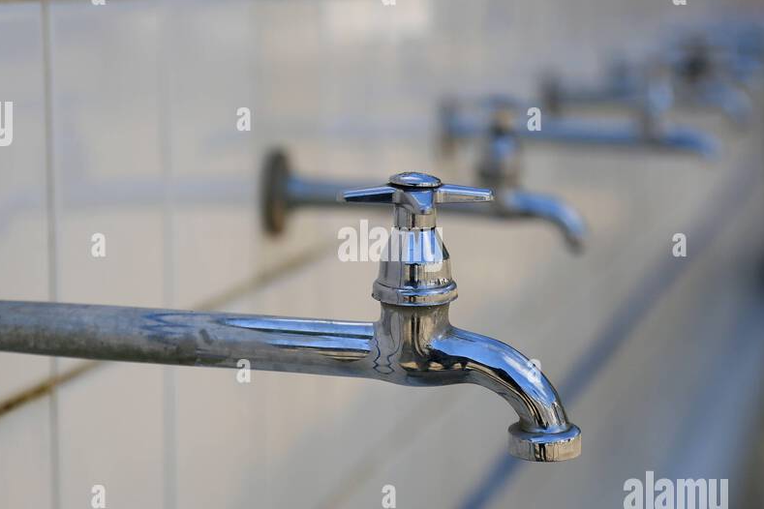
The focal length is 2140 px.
Let me check the distance from the tap cross handle seen at (x=415, y=197) to the tap outlet opening seen at (x=545, y=443).
11.6 centimetres.
Tell me the distance between the camera and the tap outlet opening seen at (x=545, y=443).
85.8 centimetres.
What distance is there between the spot at (x=16, y=419) and the long chrome pipe seen at (x=257, y=339)?
17.7 centimetres.
What depth does the camera see the tap cross handle seen at (x=415, y=197) at?
88.7 centimetres.
Find the depth of the spot at (x=16, y=419).
101.2 centimetres.
What distance separates the spot at (x=175, y=119) from the spot at (x=537, y=409)?
36.6 centimetres.
